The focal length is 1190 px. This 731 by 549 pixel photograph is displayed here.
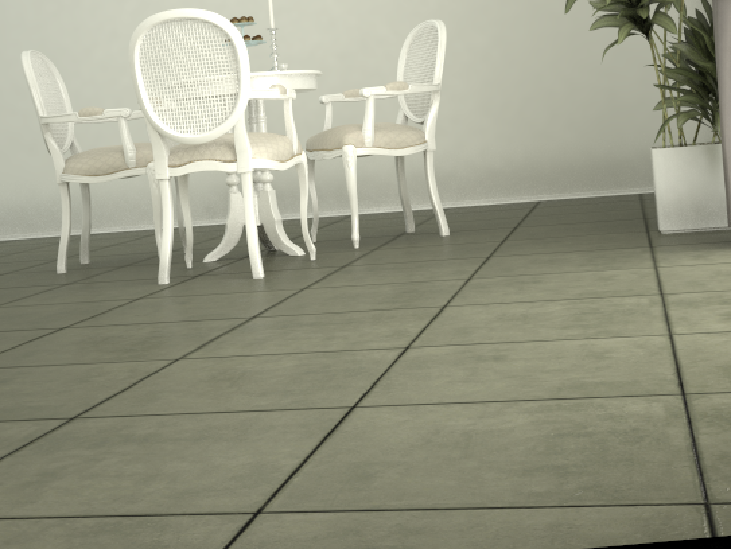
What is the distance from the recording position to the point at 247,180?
4.65 m

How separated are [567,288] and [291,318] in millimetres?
839

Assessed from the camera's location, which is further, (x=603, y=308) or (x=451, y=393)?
(x=603, y=308)

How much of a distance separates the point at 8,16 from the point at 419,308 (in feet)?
18.6

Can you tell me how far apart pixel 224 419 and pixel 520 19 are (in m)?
5.55

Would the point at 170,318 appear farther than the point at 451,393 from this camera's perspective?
Yes

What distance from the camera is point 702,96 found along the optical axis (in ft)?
16.1

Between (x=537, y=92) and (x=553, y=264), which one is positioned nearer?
(x=553, y=264)

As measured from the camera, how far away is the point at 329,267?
482cm

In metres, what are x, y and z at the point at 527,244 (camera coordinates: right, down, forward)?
(0.68, -0.13, 5.02)

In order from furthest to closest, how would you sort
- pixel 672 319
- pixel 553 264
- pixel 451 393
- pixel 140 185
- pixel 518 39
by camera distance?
pixel 140 185
pixel 518 39
pixel 553 264
pixel 672 319
pixel 451 393

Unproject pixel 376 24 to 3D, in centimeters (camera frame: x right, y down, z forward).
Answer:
(7, -162, 761)

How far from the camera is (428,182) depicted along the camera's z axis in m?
5.70

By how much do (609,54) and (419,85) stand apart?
225 cm

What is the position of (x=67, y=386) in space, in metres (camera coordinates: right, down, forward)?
(-0.69, 0.25, 2.81)

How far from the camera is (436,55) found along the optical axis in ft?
18.5

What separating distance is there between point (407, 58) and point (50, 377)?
348 centimetres

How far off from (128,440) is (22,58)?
3.67 meters

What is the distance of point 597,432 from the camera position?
2007 mm

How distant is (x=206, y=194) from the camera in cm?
801

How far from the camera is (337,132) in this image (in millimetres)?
5572

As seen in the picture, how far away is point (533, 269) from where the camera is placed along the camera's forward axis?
4.16 metres

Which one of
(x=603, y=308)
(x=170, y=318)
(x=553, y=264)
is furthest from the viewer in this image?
(x=553, y=264)
